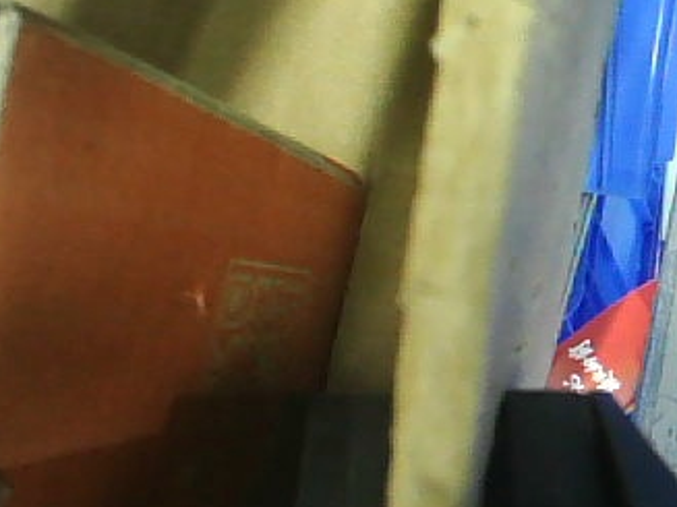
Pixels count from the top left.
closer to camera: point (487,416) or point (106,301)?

point (487,416)

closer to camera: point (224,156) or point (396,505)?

point (396,505)

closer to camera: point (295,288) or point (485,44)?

point (485,44)

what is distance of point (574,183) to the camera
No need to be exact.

0.17 m

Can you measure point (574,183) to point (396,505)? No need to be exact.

0.10 m

